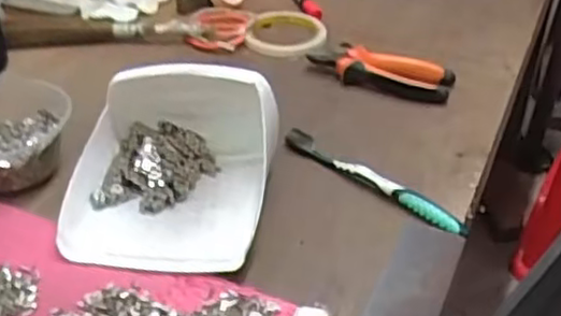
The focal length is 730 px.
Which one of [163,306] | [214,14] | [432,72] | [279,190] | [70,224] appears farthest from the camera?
[214,14]

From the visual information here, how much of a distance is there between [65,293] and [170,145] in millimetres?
172

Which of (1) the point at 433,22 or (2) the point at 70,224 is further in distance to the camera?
(1) the point at 433,22

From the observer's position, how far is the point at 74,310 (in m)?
0.494

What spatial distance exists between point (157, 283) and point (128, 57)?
377 mm

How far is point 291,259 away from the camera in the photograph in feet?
1.795

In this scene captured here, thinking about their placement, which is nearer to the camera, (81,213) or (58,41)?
(81,213)

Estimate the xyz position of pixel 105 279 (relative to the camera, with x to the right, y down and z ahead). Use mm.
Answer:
(-124, 86, 520)

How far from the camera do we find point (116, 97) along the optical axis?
2.051 feet

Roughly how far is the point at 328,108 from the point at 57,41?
0.328 metres

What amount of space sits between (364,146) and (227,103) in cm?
13.0

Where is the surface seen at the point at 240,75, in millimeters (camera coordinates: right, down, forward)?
(-33, -67, 591)

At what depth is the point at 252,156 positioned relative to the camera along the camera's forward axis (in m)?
0.631

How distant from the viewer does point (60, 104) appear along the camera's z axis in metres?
0.638

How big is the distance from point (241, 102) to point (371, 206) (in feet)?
0.455

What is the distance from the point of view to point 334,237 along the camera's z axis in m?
0.574

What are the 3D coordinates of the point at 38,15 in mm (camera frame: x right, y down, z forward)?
(-286, -168, 850)

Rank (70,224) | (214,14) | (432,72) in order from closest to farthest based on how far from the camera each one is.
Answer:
(70,224), (432,72), (214,14)

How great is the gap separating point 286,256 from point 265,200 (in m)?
0.066

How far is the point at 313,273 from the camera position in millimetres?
538

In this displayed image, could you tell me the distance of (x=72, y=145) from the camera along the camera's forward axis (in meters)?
0.684

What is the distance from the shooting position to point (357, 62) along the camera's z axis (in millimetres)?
752

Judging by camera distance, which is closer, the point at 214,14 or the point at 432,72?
the point at 432,72
